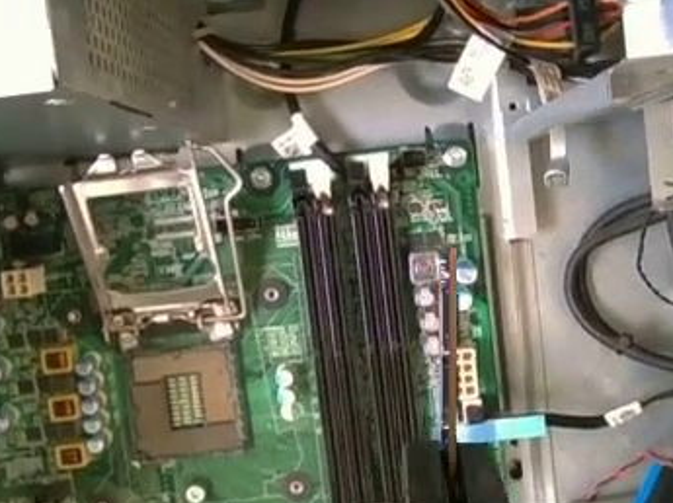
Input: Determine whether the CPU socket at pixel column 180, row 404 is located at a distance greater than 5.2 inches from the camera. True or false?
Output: true
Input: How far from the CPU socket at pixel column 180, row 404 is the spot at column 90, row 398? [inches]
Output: About 1.3 inches apart.
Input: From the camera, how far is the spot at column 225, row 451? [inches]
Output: The spot at column 225, row 451 sits about 11.6 inches away.
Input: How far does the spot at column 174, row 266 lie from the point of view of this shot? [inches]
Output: 11.5 inches or so.
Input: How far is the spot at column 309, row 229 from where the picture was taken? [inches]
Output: It's 11.1 inches away.
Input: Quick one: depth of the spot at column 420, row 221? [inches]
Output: 11.2 inches or so.
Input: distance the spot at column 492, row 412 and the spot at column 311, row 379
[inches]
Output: approx 2.7 inches
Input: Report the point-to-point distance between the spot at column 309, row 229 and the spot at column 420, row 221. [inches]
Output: It's about 1.6 inches.
